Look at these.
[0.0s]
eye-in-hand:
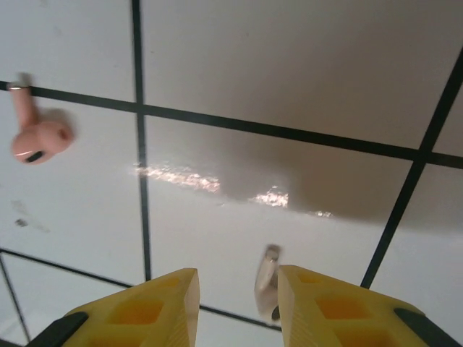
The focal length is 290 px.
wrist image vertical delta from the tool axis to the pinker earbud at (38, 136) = 37 mm up
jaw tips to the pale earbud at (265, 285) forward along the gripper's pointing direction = 27 mm
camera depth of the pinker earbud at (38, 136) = 112 mm
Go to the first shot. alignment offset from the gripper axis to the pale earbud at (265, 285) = 14 mm to the right and 32 mm down
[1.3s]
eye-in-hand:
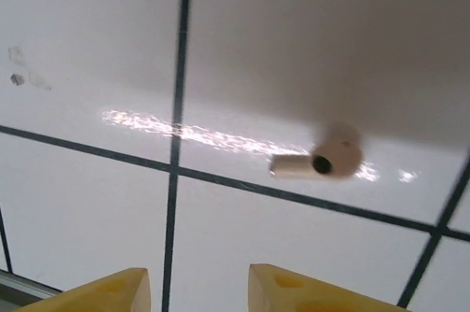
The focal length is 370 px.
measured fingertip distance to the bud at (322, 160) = 57 mm
